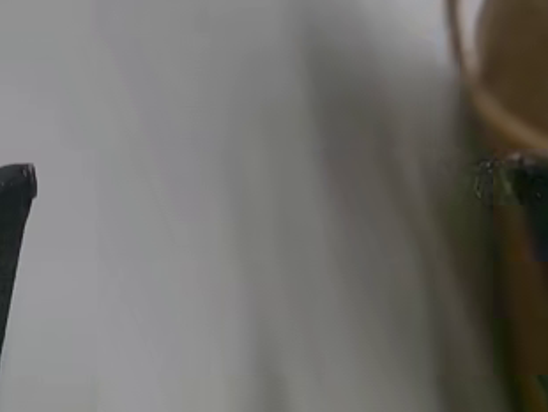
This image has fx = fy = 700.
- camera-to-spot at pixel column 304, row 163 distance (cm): 23.5
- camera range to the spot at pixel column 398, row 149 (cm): 26.5
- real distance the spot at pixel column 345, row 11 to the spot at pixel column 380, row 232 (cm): 9.9
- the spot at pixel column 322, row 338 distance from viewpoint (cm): 21.0
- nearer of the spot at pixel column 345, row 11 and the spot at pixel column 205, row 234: spot at pixel column 205, row 234
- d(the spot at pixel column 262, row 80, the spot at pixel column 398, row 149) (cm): 6.0
